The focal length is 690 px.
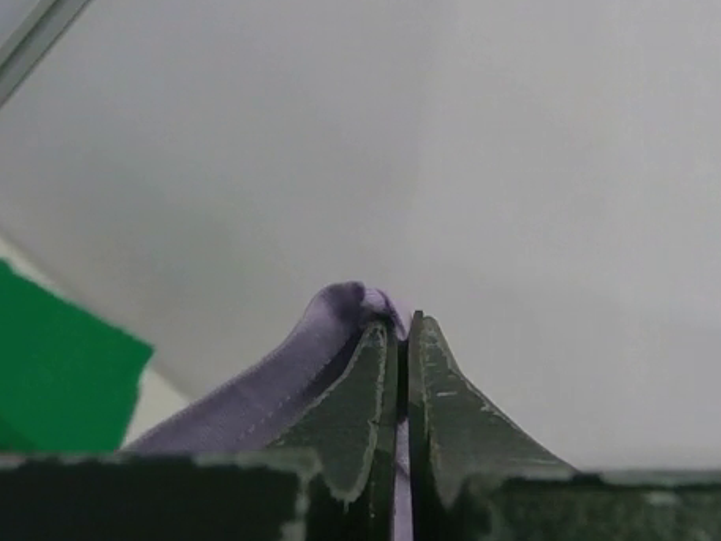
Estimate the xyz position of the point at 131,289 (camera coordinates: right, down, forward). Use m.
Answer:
(-0.279, 0.022, 0.864)

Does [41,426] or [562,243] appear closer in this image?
[41,426]

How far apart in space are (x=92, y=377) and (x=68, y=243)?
0.22 m

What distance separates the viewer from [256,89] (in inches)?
28.90

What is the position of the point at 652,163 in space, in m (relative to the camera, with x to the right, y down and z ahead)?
(0.315, -0.116, 0.712)

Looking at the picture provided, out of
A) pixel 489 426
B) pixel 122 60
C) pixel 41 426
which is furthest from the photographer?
pixel 122 60

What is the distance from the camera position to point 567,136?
28.07 inches

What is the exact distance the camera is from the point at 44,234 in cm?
84.5

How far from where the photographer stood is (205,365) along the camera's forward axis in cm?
90.0

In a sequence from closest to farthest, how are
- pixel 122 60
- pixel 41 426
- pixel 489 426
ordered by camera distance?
pixel 489 426 < pixel 41 426 < pixel 122 60

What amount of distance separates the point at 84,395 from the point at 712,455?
766 millimetres

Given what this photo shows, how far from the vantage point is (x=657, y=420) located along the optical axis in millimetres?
861

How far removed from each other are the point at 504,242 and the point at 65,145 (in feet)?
1.67

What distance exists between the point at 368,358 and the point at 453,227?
673 mm

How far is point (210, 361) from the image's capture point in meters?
0.90

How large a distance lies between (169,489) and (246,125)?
0.75 m

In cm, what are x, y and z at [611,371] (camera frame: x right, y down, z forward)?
(31.4, 12.6, 83.7)

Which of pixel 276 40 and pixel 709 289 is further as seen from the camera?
pixel 709 289

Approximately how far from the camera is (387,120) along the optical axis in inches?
28.78

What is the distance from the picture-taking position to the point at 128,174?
0.80m

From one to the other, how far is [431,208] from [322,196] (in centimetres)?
12.4

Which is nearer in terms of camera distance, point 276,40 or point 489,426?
point 489,426

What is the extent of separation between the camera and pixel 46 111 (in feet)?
2.54
